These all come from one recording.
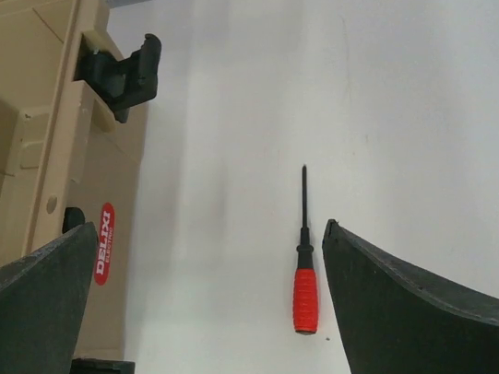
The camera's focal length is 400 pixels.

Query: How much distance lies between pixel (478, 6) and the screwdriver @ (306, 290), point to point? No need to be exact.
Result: 37 cm.
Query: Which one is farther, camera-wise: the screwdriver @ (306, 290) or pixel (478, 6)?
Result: Pixel (478, 6).
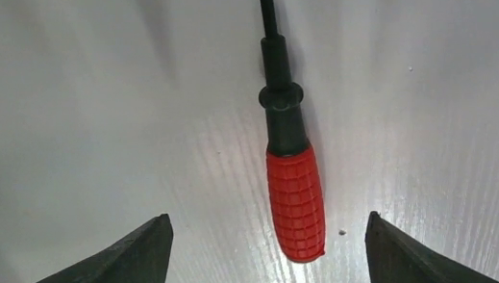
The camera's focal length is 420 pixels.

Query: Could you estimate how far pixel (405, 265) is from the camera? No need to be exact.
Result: 10 cm.
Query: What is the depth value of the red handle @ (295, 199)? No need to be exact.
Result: 16 cm.
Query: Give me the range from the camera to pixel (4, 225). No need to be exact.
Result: 21 cm.
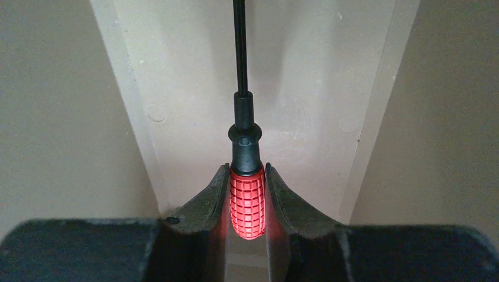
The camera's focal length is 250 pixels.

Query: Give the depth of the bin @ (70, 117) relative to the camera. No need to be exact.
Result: 15 cm.
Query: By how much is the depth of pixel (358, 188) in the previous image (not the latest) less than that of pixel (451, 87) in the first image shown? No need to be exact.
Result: 25 cm.
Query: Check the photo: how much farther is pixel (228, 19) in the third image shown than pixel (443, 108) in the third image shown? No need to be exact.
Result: 4 cm.
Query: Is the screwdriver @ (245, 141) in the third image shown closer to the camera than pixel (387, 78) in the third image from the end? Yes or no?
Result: Yes.
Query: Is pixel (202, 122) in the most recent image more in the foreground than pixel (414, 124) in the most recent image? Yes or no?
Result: No.
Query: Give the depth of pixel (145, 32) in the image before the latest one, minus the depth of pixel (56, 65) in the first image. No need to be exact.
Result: -28 cm.
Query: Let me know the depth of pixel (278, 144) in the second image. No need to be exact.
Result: 16 cm.
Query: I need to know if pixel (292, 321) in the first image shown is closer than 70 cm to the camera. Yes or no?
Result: Yes.
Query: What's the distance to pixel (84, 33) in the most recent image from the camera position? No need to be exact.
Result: 15 cm.
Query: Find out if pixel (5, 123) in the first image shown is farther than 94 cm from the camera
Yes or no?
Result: No.
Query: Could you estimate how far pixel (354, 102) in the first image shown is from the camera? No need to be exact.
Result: 44 cm.
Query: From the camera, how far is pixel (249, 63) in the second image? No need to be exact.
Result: 16 cm.
